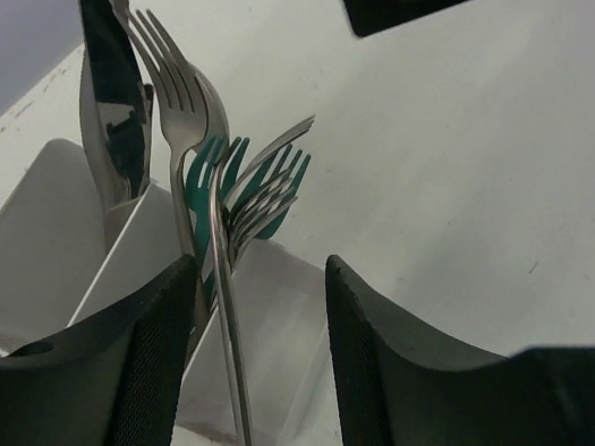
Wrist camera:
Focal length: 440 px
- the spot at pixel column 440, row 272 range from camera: 29.2 cm
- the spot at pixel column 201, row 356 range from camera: 20.6 cm
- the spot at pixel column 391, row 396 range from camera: 7.3 cm
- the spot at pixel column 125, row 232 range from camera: 20.0 cm
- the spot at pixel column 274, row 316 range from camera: 29.1 cm
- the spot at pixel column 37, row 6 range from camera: 39.7 cm
